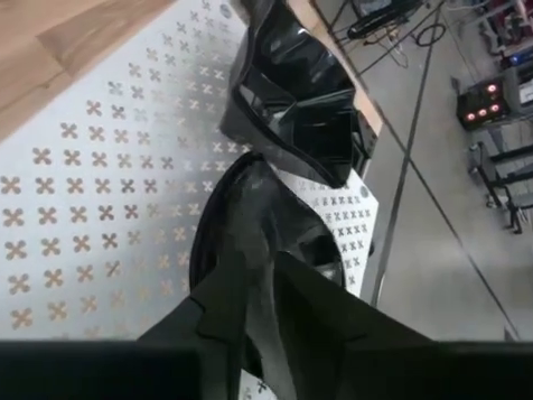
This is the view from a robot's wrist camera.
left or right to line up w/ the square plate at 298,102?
right
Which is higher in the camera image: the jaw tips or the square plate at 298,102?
The square plate at 298,102.
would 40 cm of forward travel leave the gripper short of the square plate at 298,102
Nope.
